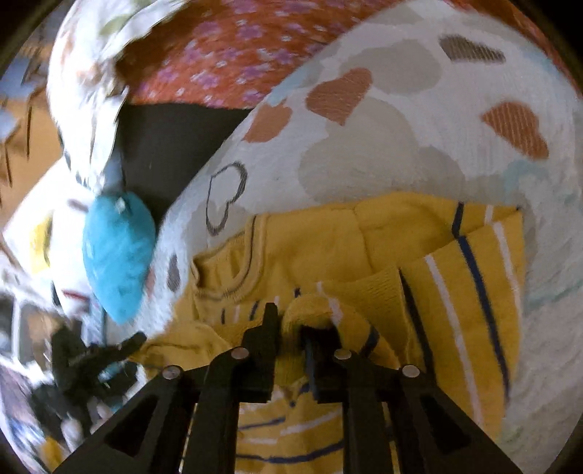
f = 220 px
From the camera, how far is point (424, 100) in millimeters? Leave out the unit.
128
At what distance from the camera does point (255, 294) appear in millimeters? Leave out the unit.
187
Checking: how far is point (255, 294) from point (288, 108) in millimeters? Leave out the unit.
231
